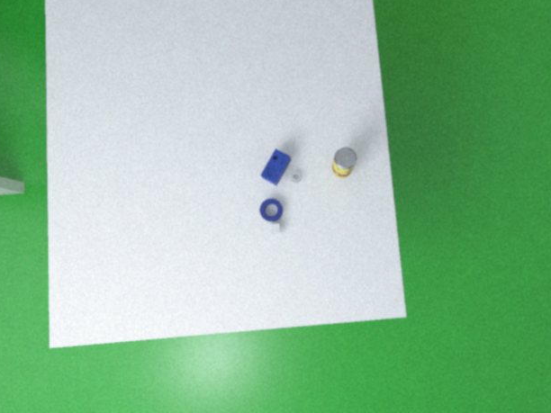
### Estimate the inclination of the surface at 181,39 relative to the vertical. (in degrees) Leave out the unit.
90

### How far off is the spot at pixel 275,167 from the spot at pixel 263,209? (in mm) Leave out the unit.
111

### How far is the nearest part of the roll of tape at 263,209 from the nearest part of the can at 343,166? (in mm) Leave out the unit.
157

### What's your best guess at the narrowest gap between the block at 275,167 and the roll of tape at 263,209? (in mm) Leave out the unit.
35

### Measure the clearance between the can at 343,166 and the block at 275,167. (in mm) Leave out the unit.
108

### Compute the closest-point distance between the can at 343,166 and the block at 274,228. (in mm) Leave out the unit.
188

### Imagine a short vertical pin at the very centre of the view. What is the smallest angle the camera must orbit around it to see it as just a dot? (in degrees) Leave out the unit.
8

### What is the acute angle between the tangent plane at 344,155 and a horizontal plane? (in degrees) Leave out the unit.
0

